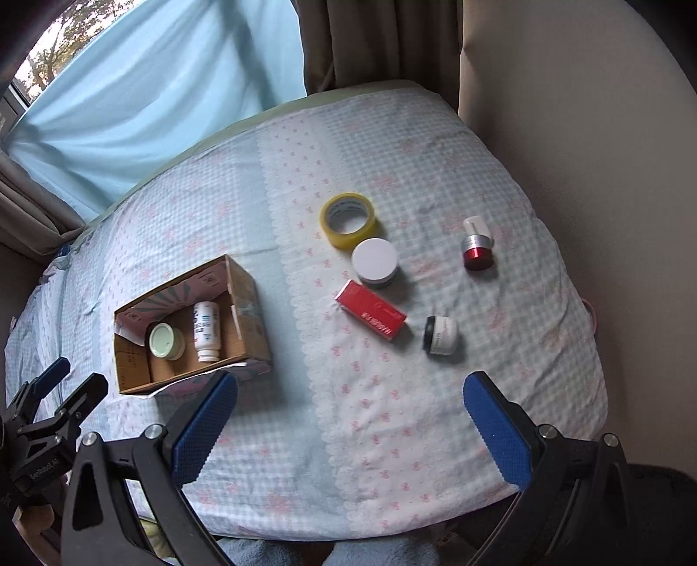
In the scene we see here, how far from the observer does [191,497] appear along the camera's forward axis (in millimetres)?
351

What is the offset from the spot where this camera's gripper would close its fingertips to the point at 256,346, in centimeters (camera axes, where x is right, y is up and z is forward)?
(-13.9, -3.7, 24.9)

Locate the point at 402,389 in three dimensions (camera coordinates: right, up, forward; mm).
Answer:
(80, -138, 378)

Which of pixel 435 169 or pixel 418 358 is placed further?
pixel 435 169

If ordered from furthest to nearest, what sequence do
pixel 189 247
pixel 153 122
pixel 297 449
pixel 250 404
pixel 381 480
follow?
pixel 153 122
pixel 189 247
pixel 250 404
pixel 297 449
pixel 381 480

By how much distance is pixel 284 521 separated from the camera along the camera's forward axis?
1.060 ft

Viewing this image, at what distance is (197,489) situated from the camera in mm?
358

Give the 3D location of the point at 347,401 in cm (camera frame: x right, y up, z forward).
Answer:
(-0.2, -15.8, 38.7)

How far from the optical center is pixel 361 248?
15.90 inches

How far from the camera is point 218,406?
92 millimetres

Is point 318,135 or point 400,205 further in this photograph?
point 318,135

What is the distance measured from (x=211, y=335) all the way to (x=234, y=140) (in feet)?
1.798

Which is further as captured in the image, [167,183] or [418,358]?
[167,183]

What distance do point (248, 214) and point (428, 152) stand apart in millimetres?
409

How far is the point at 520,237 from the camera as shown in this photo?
1.359ft

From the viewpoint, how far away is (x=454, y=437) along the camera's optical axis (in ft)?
1.106

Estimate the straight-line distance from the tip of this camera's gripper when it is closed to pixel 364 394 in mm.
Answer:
281

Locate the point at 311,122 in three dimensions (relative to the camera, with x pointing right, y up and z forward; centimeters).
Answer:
(-9.7, 45.2, 57.5)

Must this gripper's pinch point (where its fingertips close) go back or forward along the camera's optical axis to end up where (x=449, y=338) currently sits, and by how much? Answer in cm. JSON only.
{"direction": "forward", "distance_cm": 21.6}

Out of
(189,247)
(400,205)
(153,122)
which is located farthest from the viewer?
(153,122)

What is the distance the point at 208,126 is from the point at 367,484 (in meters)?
1.200

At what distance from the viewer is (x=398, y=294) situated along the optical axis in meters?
0.427

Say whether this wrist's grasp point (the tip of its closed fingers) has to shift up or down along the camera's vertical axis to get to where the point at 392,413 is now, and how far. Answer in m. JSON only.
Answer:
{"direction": "down", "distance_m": 0.135}

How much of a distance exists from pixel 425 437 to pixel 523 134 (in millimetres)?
745

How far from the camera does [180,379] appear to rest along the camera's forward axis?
1.105ft

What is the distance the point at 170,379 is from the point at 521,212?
0.695 m

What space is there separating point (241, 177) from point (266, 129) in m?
0.172
